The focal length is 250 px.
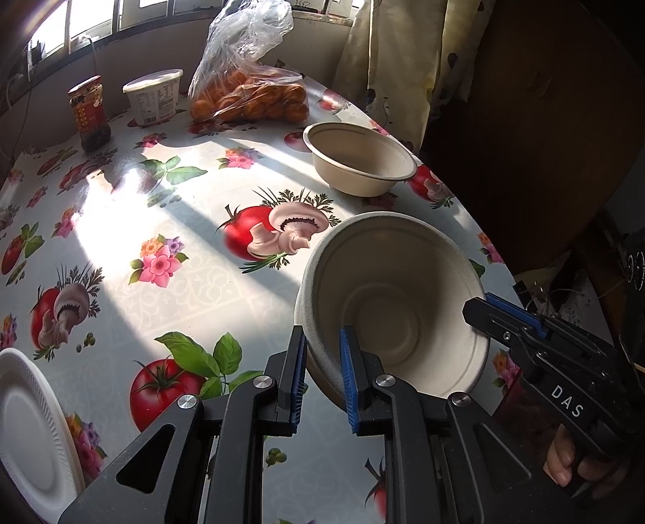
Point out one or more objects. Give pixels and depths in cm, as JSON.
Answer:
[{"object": "bench", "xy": [120, 225], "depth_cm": 19.2}, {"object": "held paper bowl", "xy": [393, 306], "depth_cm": 18.0}]

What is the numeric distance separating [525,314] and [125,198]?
39.1 cm

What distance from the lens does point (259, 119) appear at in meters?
0.34

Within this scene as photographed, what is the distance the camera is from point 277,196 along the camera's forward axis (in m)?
0.25

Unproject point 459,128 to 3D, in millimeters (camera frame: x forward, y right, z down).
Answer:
(731, 534, -548)

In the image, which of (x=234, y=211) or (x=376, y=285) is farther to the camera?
(x=234, y=211)

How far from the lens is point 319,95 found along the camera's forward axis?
403 millimetres

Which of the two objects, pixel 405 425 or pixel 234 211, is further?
pixel 234 211

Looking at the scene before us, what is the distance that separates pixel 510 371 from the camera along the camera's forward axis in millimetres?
184

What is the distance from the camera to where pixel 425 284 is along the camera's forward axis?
0.17 metres

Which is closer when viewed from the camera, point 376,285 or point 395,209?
point 376,285

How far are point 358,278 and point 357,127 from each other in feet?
0.73

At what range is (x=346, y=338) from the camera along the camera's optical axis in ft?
0.35

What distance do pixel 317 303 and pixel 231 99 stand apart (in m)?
0.36

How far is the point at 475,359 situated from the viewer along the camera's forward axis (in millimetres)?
130

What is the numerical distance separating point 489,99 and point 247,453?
1058mm

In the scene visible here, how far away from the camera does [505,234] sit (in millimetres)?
754

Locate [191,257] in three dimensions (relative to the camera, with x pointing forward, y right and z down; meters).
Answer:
(0.192, -0.110, -0.011)
